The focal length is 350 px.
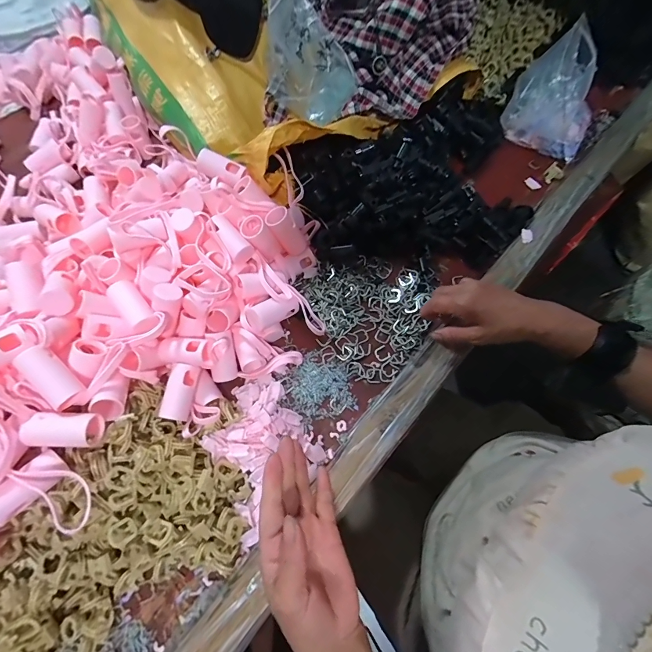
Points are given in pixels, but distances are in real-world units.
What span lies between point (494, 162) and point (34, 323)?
673 millimetres

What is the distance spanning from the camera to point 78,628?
1.091ft

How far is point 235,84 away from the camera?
49.7 centimetres

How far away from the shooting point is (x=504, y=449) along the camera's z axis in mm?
430

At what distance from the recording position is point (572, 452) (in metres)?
0.27

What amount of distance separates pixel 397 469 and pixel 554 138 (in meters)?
0.56

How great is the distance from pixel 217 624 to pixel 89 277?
39.0cm

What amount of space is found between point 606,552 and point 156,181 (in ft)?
1.95

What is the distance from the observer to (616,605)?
19.8 cm

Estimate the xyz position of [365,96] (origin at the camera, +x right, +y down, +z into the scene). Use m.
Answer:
(0.061, -0.360, 0.546)

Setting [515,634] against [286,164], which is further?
[286,164]

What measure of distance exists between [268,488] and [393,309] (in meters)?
0.29

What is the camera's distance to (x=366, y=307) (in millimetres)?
483

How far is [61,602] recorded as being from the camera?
0.34 m

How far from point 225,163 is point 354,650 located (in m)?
0.52

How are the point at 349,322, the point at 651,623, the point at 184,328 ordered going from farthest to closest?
the point at 349,322 > the point at 184,328 > the point at 651,623

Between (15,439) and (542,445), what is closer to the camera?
(15,439)

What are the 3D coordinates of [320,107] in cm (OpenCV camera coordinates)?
(-0.8, -32.3, 51.2)

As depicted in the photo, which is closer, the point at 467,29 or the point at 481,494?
the point at 481,494

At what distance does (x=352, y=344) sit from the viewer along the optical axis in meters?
0.46

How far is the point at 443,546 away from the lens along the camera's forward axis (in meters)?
0.38

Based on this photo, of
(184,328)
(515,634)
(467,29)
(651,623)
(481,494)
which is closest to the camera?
(651,623)

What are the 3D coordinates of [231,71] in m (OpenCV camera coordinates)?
(-0.137, -0.366, 0.497)
